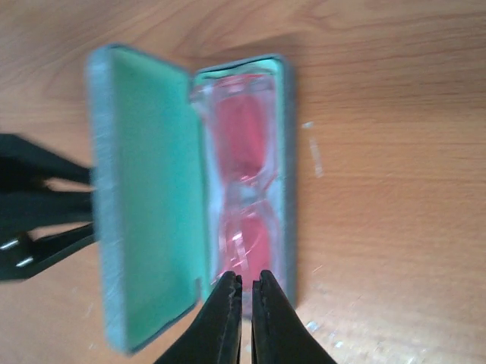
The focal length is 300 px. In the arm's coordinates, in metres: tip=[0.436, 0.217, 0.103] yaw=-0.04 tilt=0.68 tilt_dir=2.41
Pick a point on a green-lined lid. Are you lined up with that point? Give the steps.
Green-lined lid: pixel (151, 205)
Where the gripper would land, going straight down: (330, 226)
Error right in the picture ≈ -0.086 m
Error up in the picture ≈ 0.014 m
Picture right, in the arm's axes = (cos(yaw), sin(yaw)) = (cos(-0.04), sin(-0.04)) = (0.999, -0.040)
Picture up, in the arm's axes = (-sin(yaw), cos(yaw)) = (0.040, 0.999)
Move = error right × picture right + error up × picture up = -0.086 × (0.999, -0.040) + 0.014 × (0.040, 0.999) = (-0.085, 0.017) m
Target = tip + move = (0.436, 0.217) + (-0.085, 0.017) = (0.351, 0.234) m
Distance to move = √((-0.085)² + 0.017²) = 0.087 m
Lined up (within 0.02 m)? 0.087 ≥ 0.02, so no
